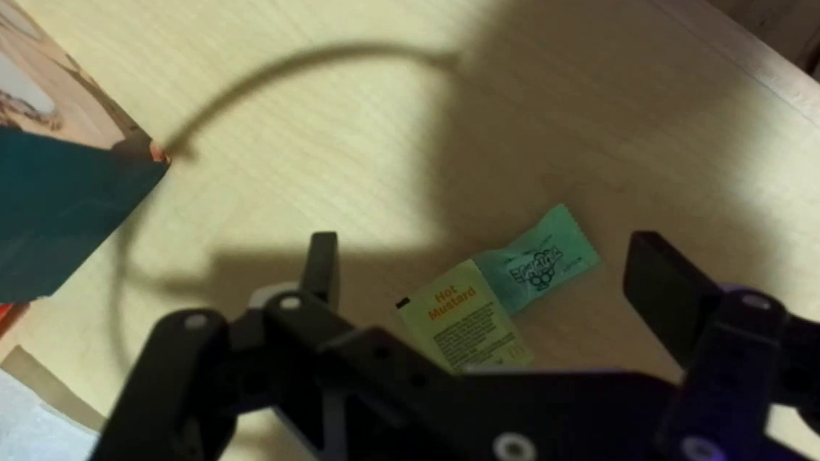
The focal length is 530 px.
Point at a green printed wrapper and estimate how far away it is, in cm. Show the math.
Position in the image: (539, 261)
Endpoints: (522, 235), (554, 287)
Apparent size = √((554 − 522)² + (287 − 235)²) = 61 px
True size ≈ 3.1 cm
Depth = focal length × true size / apparent size = 530 × 3.1 / 61 = 26.9 cm
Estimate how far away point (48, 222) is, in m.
0.256
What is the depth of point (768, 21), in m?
0.936
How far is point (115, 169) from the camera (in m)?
0.268
